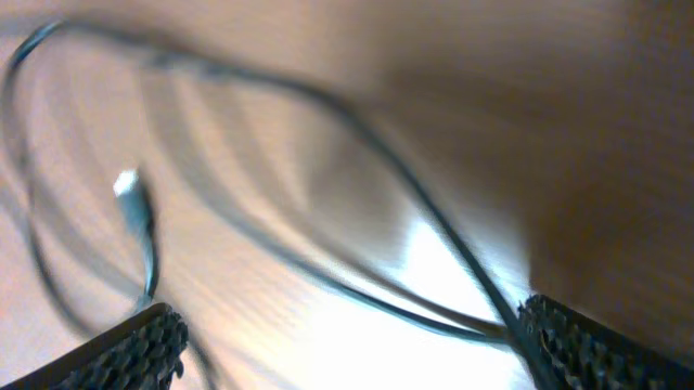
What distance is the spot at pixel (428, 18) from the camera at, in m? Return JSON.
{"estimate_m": 0.109}
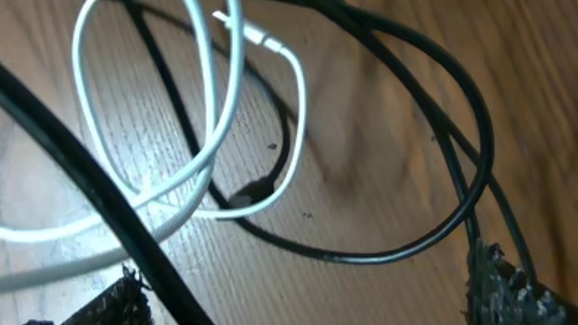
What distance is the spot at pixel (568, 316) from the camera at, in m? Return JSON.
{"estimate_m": 0.069}
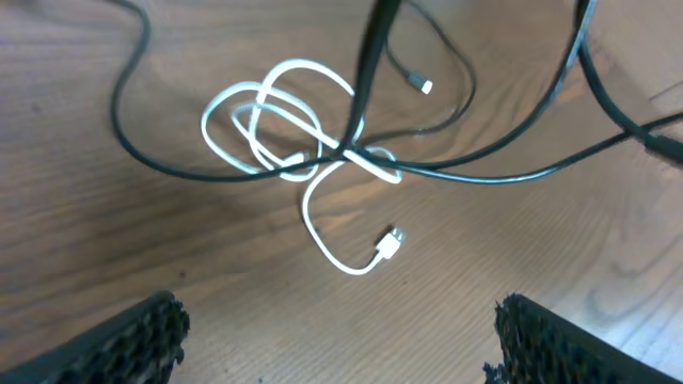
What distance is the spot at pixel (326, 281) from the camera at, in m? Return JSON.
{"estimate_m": 0.248}
